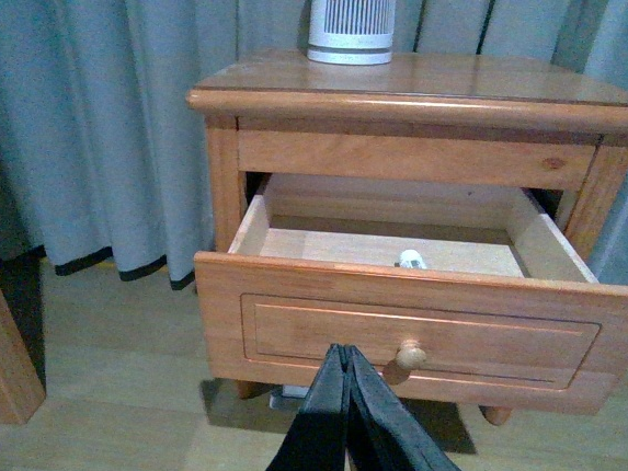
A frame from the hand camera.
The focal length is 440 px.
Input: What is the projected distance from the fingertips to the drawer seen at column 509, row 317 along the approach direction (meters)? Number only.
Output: 0.208
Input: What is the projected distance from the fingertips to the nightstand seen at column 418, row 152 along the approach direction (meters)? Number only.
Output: 0.384
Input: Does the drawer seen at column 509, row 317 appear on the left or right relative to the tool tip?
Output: right
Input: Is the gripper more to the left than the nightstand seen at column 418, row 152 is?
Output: yes
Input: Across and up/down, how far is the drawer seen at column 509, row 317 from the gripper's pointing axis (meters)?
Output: 0.161 to the right / 0.140 down
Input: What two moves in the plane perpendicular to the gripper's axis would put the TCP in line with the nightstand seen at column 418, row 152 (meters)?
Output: 0.117 to the right / 0.055 down
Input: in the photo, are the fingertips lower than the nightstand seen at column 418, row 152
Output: yes
